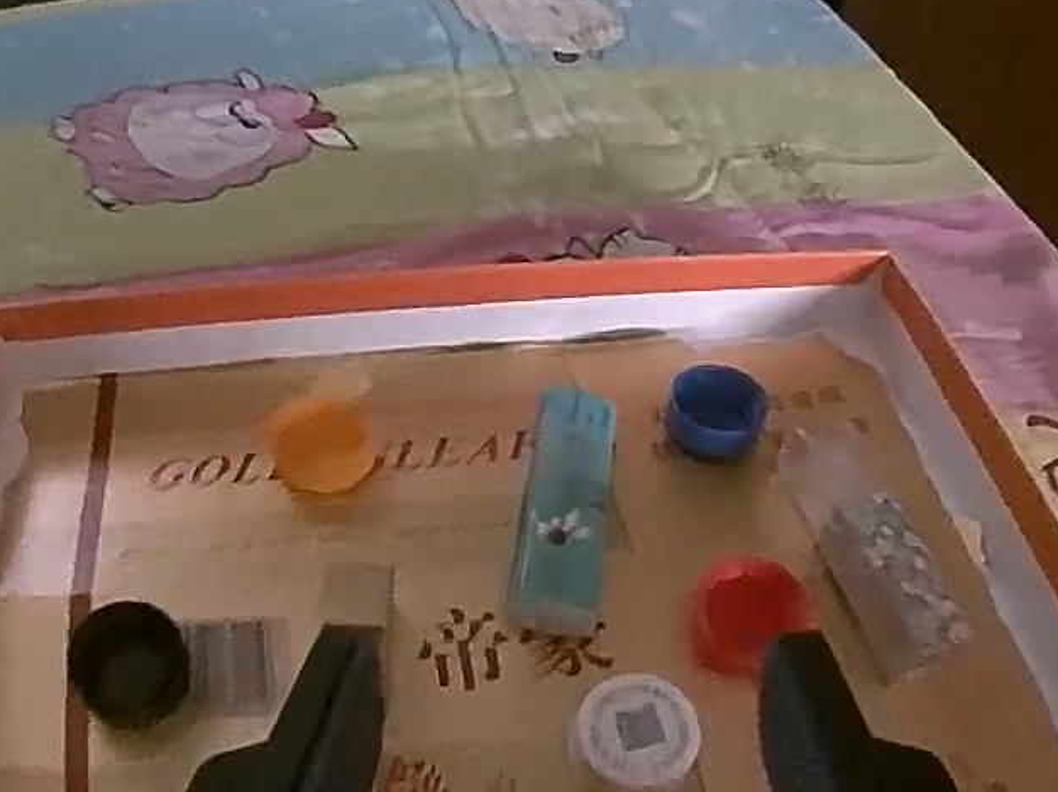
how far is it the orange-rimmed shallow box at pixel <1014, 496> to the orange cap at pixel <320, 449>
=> 19.9cm.
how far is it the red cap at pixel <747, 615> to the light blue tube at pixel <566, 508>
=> 5.5cm.
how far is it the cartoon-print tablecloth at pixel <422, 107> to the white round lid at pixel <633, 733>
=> 30.9cm.
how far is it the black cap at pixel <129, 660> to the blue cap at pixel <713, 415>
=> 18.0cm.
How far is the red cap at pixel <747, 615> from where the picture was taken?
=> 25.8cm.
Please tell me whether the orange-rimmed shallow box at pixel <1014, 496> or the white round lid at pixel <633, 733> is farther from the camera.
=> The orange-rimmed shallow box.
